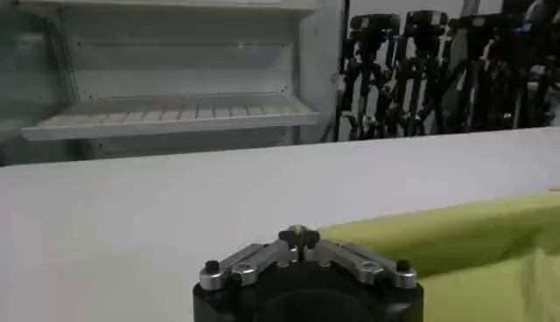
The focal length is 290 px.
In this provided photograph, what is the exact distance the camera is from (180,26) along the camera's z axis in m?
1.133

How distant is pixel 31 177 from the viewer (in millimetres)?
414

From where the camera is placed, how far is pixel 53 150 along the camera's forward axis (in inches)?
40.12

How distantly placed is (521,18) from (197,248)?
1.438 m

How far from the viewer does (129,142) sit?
1.228 meters

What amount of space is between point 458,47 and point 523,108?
403 mm

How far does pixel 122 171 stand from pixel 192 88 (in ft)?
2.860

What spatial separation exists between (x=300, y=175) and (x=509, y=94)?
4.613 feet

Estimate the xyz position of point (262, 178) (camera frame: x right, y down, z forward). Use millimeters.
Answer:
(-27, 21, 421)

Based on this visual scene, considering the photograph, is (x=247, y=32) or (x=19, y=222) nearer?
(x=19, y=222)

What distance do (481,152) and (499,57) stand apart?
3.567 feet

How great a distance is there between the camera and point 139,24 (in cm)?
109.9

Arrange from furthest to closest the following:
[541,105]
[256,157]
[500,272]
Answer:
[541,105]
[256,157]
[500,272]

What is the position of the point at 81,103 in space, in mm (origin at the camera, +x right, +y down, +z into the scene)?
(-770, -236, 1107)

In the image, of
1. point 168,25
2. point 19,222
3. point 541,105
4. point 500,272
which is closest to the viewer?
point 500,272

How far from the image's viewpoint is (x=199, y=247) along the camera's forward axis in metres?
0.286

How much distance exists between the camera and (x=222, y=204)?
0.359 meters

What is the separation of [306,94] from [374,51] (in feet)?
0.979

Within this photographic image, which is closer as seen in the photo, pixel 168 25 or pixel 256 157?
pixel 256 157

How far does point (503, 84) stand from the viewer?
1.287 m

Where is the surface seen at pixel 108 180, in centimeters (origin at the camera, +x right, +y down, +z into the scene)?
(-24.5, 2.3, 40.8)

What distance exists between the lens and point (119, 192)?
37.9 centimetres

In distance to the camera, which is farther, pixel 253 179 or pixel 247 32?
pixel 247 32
